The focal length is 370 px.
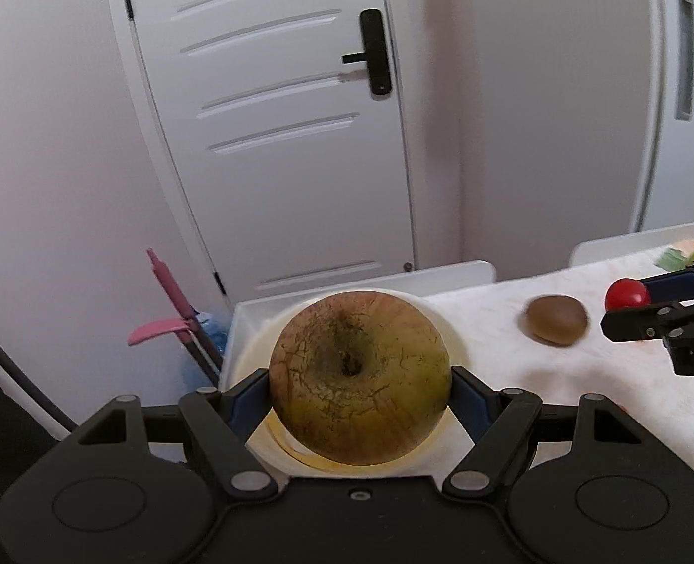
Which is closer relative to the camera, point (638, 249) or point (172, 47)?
point (638, 249)

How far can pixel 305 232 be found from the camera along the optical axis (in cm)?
132.7

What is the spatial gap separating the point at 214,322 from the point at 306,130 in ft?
2.112

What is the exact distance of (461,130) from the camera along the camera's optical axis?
110.9cm

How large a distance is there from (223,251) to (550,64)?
3.929ft

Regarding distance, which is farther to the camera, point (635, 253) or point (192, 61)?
point (192, 61)

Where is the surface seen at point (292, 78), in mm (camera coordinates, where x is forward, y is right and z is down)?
(985, -168, -608)

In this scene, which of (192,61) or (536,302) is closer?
(536,302)

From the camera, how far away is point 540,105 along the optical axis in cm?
62.0

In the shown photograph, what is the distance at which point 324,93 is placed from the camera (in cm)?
102.6

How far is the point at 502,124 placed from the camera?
2.678 feet

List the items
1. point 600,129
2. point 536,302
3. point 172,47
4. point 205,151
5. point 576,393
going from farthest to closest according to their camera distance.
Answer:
point 205,151 > point 172,47 > point 600,129 > point 536,302 > point 576,393

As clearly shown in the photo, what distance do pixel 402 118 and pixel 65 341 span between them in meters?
1.102

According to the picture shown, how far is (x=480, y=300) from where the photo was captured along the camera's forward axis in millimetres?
382

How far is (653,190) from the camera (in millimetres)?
413

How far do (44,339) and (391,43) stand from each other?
1.156 m

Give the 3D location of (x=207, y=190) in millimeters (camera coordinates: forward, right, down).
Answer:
(1176, -477, -313)

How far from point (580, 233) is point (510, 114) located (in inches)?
13.59

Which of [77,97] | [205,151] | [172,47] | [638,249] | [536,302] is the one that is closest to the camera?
[536,302]

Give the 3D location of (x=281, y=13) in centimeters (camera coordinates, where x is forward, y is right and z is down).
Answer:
(85.2, -19.7, -77.2)

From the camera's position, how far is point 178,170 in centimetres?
111.5

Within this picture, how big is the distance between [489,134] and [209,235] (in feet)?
3.255

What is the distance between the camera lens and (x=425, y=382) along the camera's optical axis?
12.4cm
